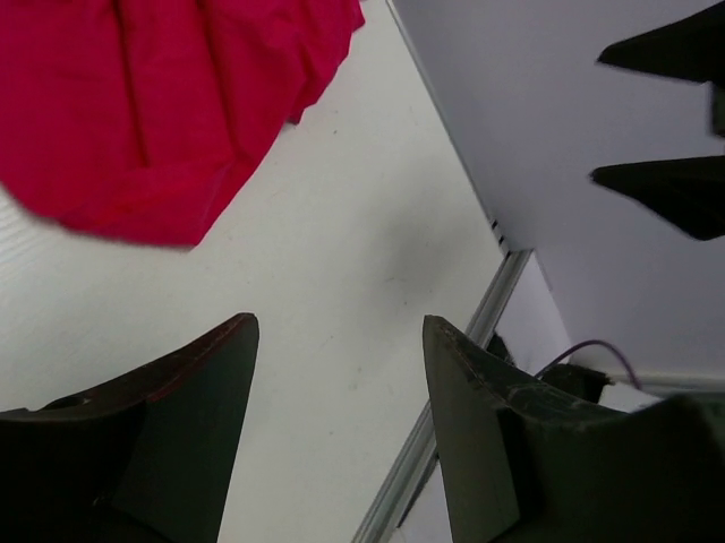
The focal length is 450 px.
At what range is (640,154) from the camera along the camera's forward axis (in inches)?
22.17

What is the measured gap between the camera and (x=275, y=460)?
358 millimetres

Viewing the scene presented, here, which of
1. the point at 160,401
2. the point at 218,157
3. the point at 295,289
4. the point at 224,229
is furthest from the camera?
the point at 295,289

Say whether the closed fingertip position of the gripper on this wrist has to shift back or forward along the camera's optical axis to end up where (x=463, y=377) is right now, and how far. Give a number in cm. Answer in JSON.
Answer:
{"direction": "back", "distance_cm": 5.7}

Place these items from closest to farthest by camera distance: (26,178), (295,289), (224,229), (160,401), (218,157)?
(160,401) → (26,178) → (218,157) → (224,229) → (295,289)

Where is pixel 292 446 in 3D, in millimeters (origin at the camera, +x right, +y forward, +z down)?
(-51, 371, 143)

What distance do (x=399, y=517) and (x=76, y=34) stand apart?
1.578ft

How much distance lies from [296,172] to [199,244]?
0.118 m

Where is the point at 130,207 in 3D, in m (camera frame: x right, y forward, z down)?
(-0.141, 0.279, -0.043)

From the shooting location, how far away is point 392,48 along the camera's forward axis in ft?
1.721

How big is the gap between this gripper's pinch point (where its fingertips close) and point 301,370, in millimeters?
249

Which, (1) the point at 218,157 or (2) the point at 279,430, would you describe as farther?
(2) the point at 279,430

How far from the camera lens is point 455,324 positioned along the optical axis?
0.565 metres

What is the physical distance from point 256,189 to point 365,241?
13.3 centimetres

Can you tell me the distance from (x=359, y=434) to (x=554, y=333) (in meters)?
0.491

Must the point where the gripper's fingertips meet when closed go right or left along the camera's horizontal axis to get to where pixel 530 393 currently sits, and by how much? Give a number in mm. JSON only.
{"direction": "right", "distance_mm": 38}

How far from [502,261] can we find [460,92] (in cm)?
25.4

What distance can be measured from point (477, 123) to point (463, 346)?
60.2cm

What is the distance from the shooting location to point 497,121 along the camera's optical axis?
0.627 m

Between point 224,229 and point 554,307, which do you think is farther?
point 554,307

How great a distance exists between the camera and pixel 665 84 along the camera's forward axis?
504 millimetres

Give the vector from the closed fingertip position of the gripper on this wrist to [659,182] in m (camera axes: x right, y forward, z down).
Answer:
(0.175, 0.094, -0.068)

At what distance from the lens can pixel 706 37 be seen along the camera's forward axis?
25.5 cm

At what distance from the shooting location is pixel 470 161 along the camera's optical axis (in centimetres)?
68.6

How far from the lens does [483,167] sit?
68.4 centimetres

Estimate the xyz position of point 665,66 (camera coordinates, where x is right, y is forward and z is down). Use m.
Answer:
(0.197, 0.278, -0.133)

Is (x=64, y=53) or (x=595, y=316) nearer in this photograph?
(x=64, y=53)
